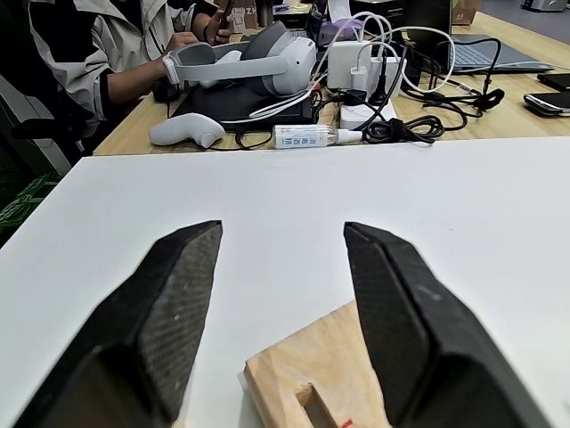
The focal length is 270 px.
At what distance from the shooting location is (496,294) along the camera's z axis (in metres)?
0.240

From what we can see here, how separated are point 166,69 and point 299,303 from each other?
516 mm

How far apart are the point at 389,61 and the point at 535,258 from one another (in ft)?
1.238

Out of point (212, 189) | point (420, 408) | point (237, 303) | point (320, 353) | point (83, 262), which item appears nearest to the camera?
point (420, 408)

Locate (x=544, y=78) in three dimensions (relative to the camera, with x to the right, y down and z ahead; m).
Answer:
(0.575, -0.314, 0.583)

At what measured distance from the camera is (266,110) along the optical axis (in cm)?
48.2

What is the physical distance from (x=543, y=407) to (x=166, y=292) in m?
0.260

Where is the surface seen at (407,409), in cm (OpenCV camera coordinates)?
(2.7, 4.0, 5.8)

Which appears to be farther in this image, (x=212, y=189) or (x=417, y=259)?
(x=212, y=189)

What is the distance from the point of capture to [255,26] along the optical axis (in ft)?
3.645

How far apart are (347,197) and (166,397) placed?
1.027 ft

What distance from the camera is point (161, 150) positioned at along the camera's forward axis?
1.545 feet

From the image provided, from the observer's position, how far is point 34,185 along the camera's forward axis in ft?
4.689

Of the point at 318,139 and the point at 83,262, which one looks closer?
the point at 83,262

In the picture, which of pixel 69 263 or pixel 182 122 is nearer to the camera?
pixel 69 263

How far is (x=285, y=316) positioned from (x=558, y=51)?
108.4 centimetres

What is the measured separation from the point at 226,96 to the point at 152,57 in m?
0.536

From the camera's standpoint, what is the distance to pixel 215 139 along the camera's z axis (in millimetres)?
462

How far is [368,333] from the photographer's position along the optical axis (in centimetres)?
7.6

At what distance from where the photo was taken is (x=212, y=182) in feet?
1.269

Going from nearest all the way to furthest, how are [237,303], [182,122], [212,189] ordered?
[237,303] < [212,189] < [182,122]

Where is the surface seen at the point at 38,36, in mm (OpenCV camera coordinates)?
(-641, -484, 685)

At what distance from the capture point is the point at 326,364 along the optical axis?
18.9 cm
